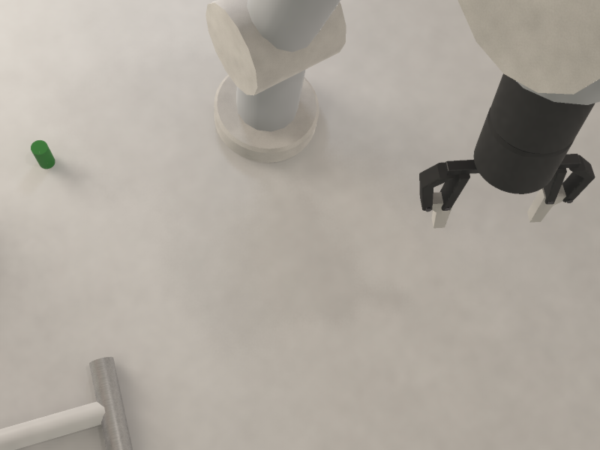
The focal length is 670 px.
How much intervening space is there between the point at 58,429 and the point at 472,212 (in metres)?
0.562

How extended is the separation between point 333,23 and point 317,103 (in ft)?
0.614

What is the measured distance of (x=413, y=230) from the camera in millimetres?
862

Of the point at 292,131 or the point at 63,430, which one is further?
the point at 292,131

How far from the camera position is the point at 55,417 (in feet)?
2.338

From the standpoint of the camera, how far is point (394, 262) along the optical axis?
843mm

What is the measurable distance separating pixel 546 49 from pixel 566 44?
13 mm

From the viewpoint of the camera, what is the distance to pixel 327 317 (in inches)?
31.80

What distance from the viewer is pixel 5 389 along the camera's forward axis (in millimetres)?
739

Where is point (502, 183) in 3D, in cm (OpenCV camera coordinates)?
(13.9, -2.9, 45.9)

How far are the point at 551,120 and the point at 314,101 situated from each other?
508mm

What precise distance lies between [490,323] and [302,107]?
36.2 cm

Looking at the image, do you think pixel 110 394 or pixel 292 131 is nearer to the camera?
pixel 110 394

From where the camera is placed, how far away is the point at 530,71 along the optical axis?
333 mm

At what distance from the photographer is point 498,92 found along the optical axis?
1.376 feet

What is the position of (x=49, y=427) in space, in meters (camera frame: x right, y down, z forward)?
(-0.265, 0.214, 0.706)

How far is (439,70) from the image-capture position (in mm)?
957

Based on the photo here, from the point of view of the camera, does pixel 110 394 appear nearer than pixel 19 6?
Yes

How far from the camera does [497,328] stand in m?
0.826

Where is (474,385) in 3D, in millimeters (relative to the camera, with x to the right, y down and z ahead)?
(207, 191, 797)

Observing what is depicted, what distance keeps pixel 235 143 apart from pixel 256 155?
0.031 m

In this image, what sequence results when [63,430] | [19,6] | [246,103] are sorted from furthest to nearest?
[19,6] > [246,103] > [63,430]

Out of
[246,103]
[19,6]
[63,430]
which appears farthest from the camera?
[19,6]
